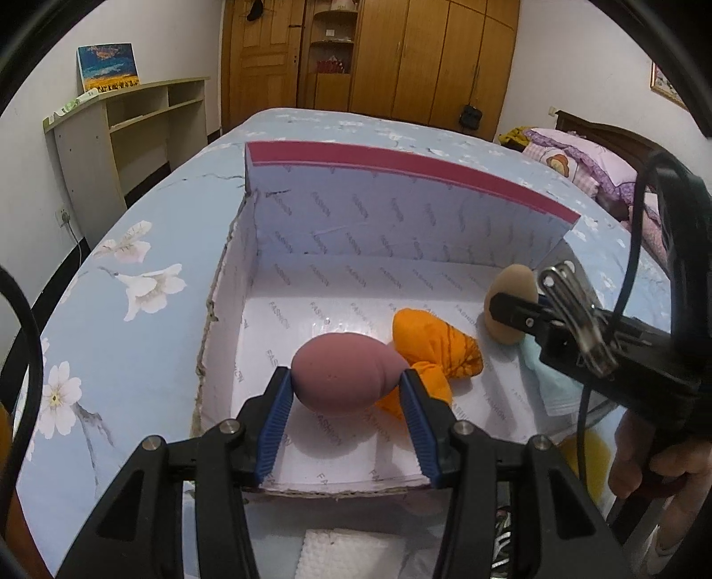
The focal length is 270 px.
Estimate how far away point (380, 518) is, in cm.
10.5
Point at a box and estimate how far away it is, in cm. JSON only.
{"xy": [342, 236], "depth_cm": 19.9}
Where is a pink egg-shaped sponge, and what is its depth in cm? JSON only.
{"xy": [339, 373], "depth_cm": 10.8}
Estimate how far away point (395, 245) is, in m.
0.210
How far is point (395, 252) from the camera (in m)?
0.215
